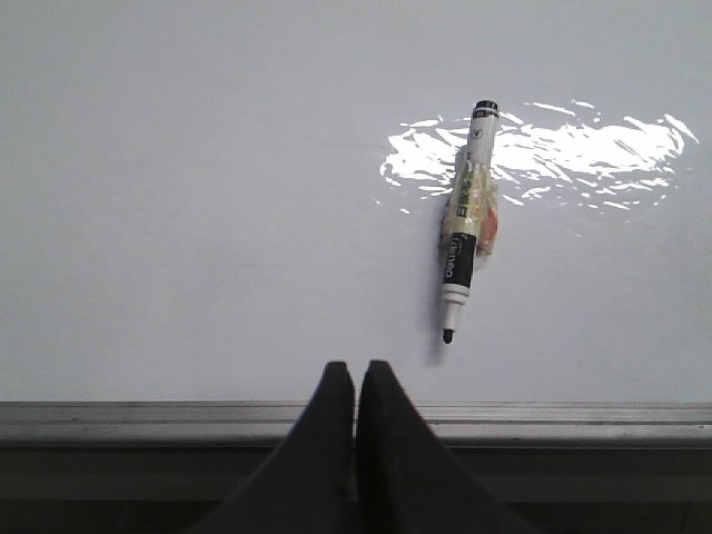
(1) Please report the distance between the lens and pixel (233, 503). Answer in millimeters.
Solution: I'd say 67 millimeters.
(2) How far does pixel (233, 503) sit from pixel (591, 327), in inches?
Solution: It comes to 10.6 inches.
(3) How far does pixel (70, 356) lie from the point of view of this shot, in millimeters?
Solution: It's 288 millimeters away.
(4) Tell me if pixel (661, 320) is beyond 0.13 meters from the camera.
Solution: yes
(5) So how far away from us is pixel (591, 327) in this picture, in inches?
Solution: 11.7 inches, roughly.
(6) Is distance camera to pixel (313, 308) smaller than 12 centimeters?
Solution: no
